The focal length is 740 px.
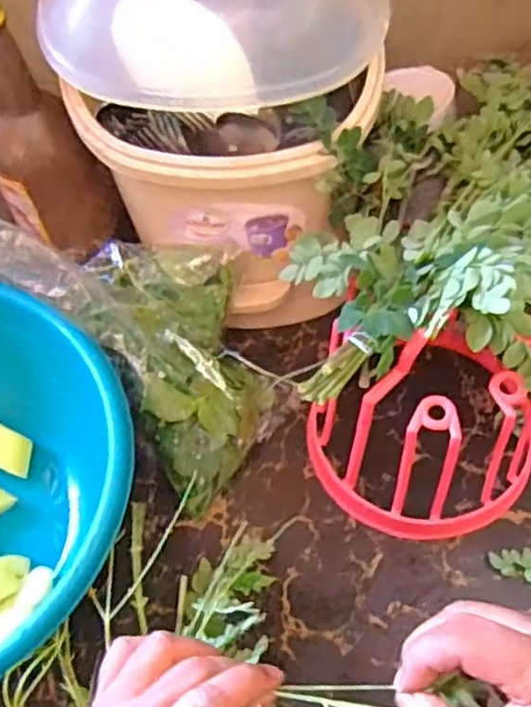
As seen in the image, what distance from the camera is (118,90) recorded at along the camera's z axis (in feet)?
1.609

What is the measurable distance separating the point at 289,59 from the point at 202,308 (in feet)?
0.633

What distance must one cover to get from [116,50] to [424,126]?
0.722ft

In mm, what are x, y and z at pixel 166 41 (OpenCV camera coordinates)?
(-56, -180, 478)

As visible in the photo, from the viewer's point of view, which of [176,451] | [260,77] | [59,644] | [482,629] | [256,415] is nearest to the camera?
[482,629]

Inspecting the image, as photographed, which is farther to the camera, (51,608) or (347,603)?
(347,603)

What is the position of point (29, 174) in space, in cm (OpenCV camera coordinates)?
(-17.0, -12.6, 58.9)

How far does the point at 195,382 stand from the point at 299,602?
18.2 cm

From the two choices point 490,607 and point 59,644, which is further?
point 59,644

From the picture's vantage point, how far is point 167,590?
0.542 m

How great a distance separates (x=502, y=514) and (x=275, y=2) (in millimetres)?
379

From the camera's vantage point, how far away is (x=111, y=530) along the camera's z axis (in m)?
0.455

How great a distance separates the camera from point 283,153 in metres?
0.523

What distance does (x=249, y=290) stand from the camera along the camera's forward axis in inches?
24.32

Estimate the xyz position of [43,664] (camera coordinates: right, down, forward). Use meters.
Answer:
(-0.128, 0.180, 0.420)

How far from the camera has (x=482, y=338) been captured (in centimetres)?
43.1

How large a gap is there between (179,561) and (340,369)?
0.216 meters

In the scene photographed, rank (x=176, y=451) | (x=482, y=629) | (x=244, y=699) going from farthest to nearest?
(x=176, y=451)
(x=244, y=699)
(x=482, y=629)

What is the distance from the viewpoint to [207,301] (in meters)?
0.596

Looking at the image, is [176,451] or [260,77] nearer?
[260,77]

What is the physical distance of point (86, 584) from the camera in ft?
1.457

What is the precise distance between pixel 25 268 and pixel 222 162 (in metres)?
0.146

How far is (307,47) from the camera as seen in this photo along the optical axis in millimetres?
489
